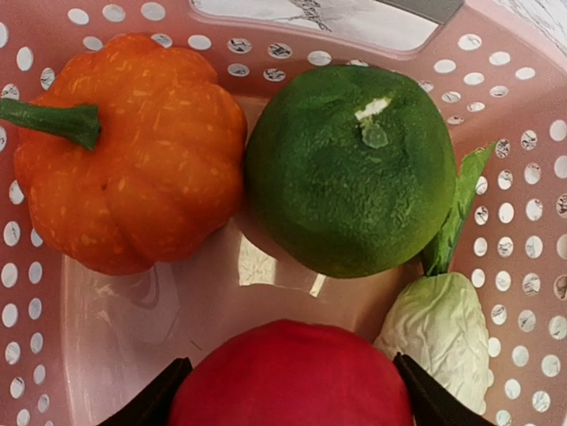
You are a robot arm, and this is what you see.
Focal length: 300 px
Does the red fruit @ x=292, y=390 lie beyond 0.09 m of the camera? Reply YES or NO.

NO

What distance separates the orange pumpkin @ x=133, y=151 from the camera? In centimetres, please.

6.7 cm

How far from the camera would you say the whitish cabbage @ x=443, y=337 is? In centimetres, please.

9.3 cm

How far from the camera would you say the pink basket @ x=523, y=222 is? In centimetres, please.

9.7 cm

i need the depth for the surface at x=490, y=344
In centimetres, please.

10.3 cm

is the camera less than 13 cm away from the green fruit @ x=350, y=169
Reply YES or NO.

YES

